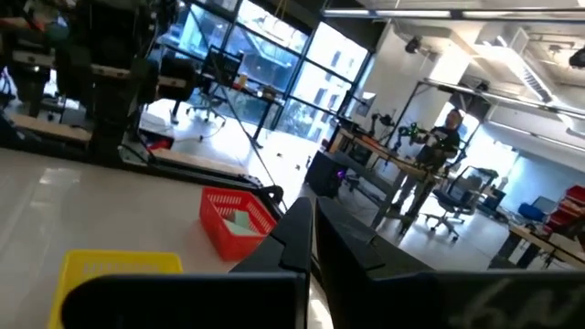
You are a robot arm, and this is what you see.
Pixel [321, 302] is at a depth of 47.7 cm.
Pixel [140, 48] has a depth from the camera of 34.3 cm.
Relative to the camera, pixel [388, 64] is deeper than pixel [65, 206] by 430.8 cm.
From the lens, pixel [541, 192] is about 429.9 cm away.
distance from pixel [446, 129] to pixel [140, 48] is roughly 373.4 cm
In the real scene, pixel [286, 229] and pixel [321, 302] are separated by 45.1 cm, point to point.
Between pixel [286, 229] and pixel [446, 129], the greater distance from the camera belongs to pixel [446, 129].
